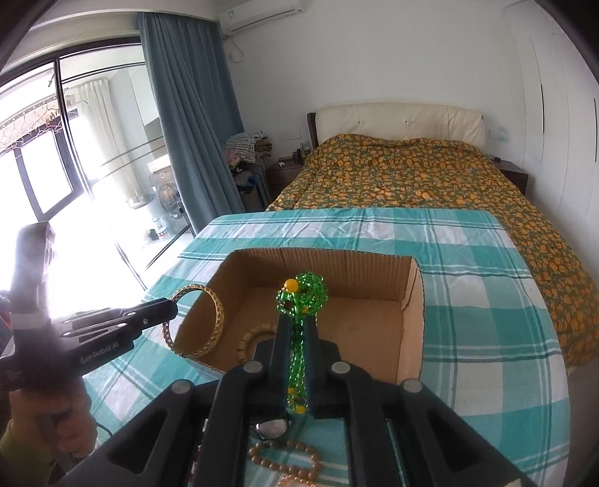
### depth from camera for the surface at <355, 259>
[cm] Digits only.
32.2

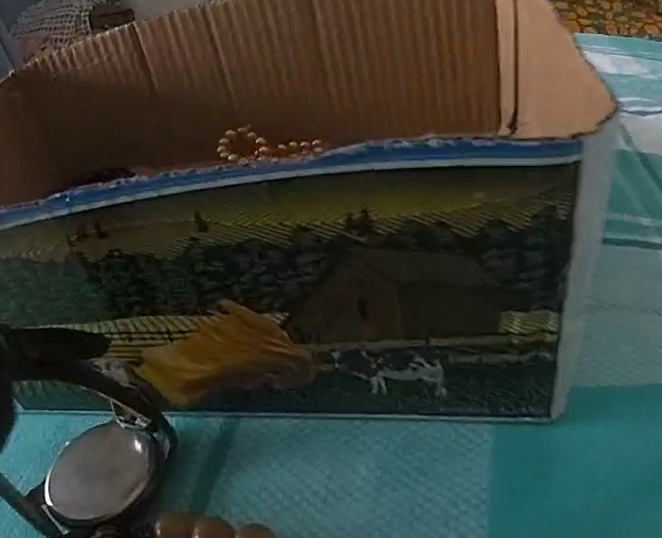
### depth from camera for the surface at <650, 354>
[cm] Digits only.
17.0

